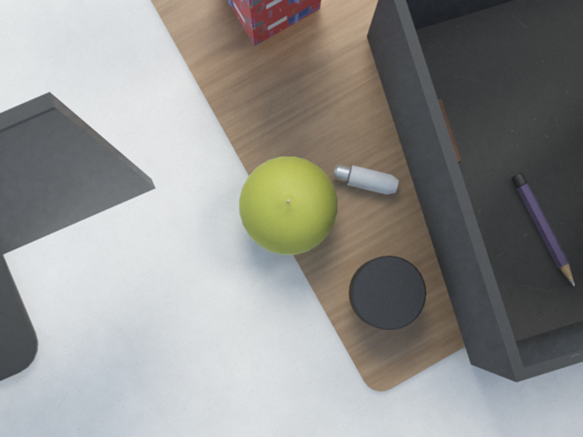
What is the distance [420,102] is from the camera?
2.371 feet

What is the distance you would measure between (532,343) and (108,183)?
376mm

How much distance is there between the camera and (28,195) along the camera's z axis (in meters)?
0.570

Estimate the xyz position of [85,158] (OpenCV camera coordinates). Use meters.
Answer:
(-0.111, -0.032, 0.538)

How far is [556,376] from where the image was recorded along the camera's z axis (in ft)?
2.818

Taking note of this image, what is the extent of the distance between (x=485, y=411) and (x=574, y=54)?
320 mm

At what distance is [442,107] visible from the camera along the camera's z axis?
0.855m

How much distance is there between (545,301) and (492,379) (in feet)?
0.267

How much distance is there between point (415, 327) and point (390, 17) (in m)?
0.273

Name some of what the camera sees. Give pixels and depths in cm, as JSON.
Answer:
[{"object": "cylinder", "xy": [388, 293], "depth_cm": 81.6}]

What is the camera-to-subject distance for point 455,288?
815 millimetres

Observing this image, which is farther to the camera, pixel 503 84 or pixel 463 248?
pixel 503 84

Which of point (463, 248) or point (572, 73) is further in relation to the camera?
point (572, 73)

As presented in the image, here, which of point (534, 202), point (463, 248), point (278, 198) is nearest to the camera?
point (463, 248)

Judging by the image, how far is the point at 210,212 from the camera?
867 millimetres

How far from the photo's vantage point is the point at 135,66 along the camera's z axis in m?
0.876

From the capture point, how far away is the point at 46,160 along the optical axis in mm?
504

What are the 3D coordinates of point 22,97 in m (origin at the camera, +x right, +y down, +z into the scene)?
(-0.236, -0.106, 0.874)
